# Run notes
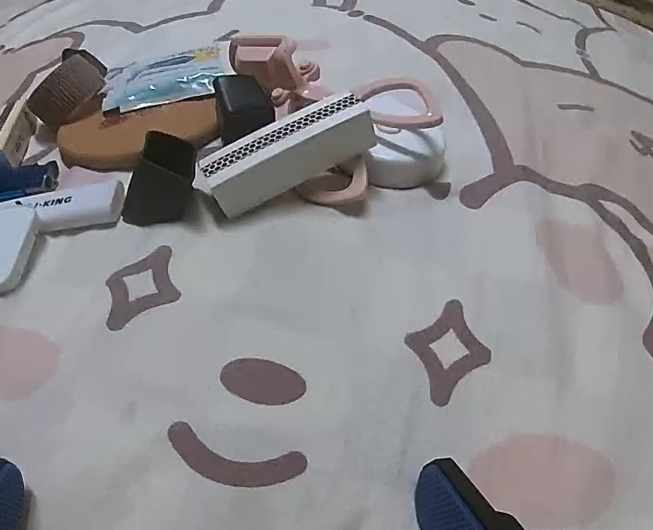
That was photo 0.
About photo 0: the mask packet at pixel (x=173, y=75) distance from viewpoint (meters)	0.225
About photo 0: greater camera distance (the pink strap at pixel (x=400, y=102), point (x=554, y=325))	pink strap at pixel (x=400, y=102)
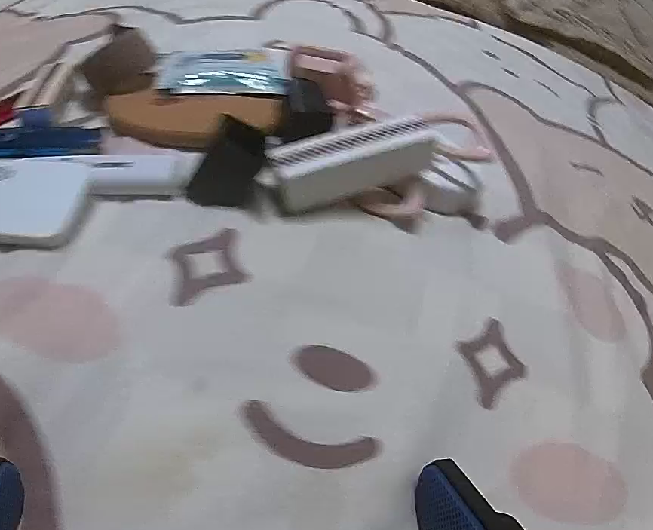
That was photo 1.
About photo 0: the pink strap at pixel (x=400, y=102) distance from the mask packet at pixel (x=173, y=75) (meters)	0.120
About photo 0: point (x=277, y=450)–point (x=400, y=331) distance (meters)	0.053
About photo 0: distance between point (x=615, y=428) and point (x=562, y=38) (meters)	0.399
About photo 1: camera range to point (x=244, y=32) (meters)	0.337
